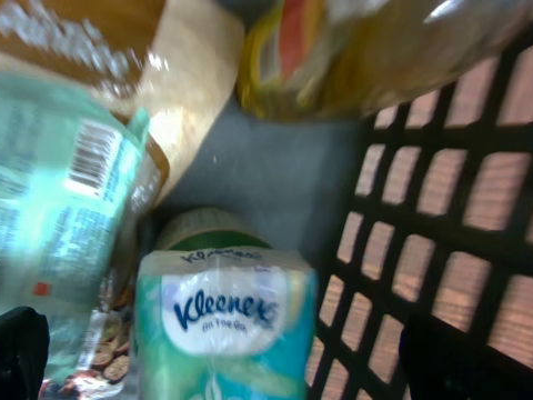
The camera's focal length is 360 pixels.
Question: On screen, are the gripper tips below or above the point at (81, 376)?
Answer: Above

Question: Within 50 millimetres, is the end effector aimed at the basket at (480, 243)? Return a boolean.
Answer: False

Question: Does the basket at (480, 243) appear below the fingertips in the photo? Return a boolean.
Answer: False

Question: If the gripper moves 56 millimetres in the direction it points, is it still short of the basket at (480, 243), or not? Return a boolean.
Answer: False

